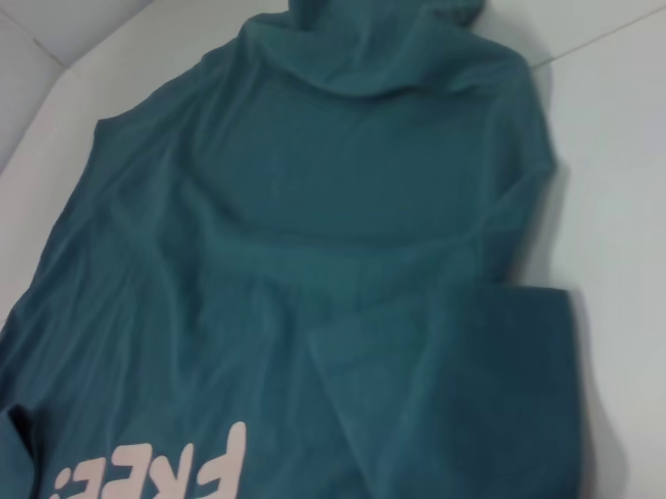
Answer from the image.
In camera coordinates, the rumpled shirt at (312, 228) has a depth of 38.0 centimetres.
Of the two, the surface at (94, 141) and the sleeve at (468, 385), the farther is the surface at (94, 141).
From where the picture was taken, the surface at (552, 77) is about 32.8 centimetres away.
